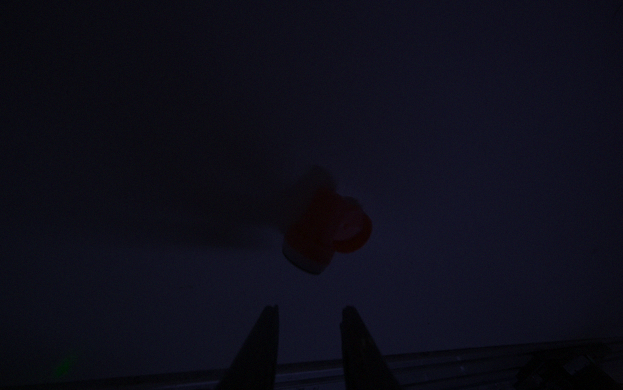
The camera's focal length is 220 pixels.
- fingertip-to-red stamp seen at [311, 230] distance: 3.6 centimeters.
